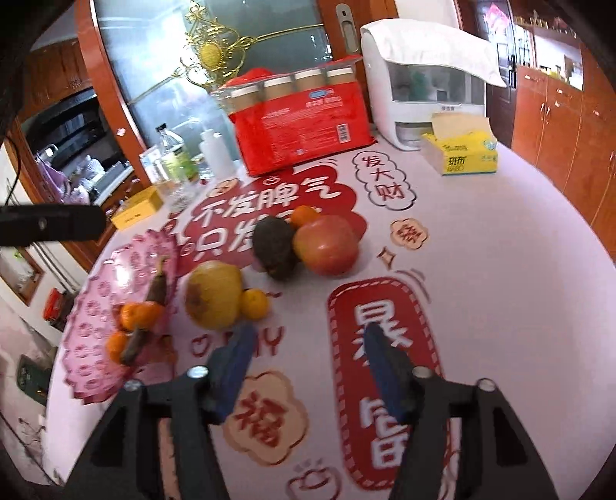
To grasp the red apple, the gripper must open about 6 cm.
Going straight from the red apple at x=326, y=244 to the yellow fruit at x=215, y=284 covers 11 cm.
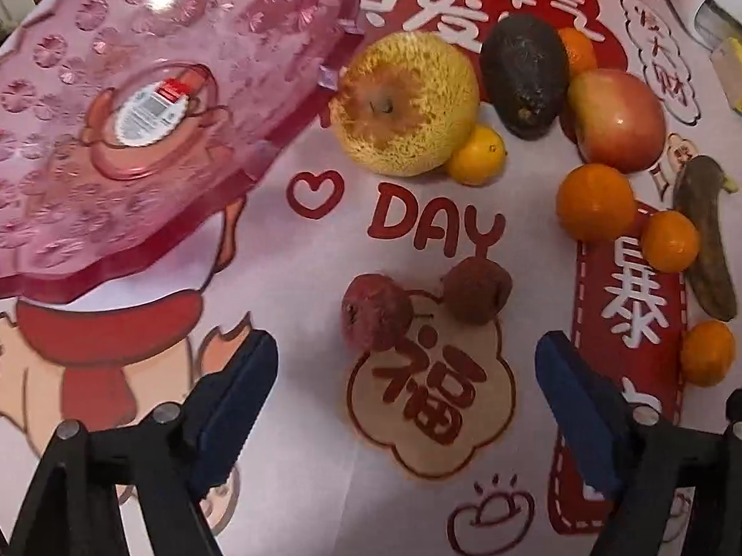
To grasp the dark red wrinkled fruit at x=378, y=311, the gripper must open about 3 cm.
Going straight from the small yellow citrus at x=478, y=160 to the apple at x=616, y=117 covers 8 cm.
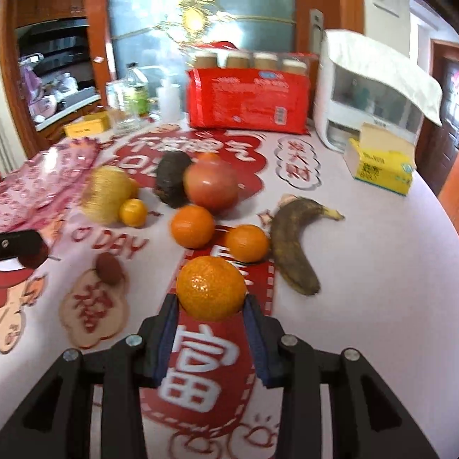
To grasp the orange at x=210, y=286, the gripper must open about 4 cm.
Going straight from the brown elongated fruit at x=294, y=215 to the orange at x=210, y=286 covers 15 cm.
